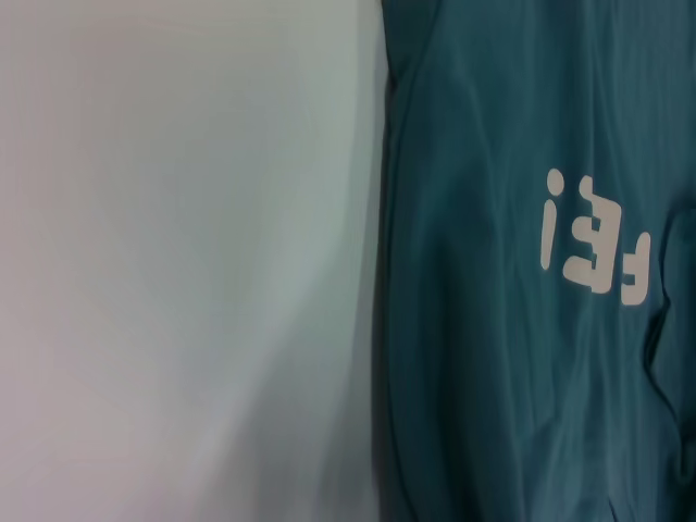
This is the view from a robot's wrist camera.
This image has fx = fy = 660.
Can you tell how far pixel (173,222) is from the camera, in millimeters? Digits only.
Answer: 154
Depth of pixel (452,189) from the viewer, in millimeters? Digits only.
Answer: 229
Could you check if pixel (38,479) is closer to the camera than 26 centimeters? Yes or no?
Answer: yes
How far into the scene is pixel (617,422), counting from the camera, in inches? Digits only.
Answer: 14.9
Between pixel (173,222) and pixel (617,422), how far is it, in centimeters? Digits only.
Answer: 31.4
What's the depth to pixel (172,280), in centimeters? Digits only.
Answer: 15.4
